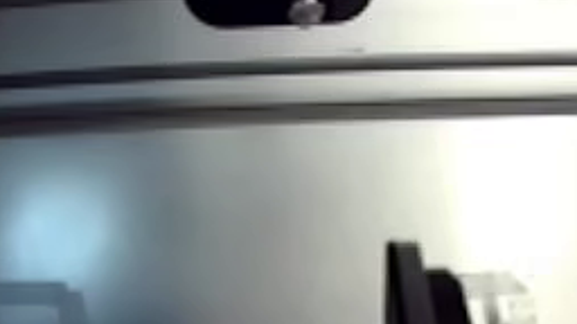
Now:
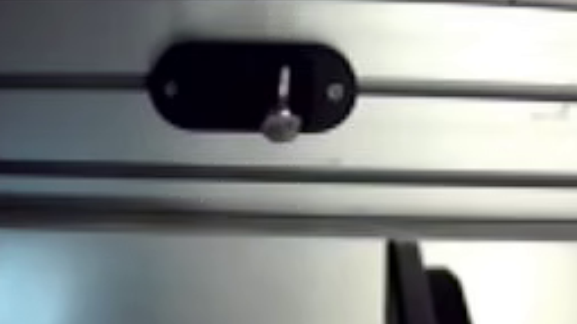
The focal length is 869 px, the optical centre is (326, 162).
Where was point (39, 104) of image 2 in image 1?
[80, 16]
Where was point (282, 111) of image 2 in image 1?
out of view
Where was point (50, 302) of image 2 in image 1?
[99, 205]
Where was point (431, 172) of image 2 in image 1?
[448, 56]
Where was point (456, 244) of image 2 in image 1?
[477, 122]
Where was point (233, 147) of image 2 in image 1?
[263, 41]
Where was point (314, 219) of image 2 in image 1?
[342, 106]
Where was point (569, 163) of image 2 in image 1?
[576, 41]
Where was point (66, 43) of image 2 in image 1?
out of view
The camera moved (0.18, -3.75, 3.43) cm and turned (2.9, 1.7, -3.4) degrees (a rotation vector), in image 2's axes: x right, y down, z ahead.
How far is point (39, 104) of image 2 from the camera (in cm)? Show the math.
Match in image 1: (80, 16)
Lens distortion: too large to triangulate
Depth ≈ 44.2 cm
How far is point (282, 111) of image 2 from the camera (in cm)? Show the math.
Match in image 1: out of view, so can't triangulate
Depth ≈ 39.3 cm
